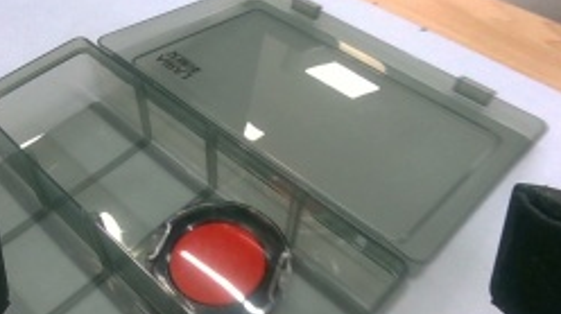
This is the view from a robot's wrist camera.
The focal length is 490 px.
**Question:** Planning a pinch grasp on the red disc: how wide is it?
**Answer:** 4.0 cm

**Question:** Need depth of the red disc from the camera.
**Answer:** 21.1 cm

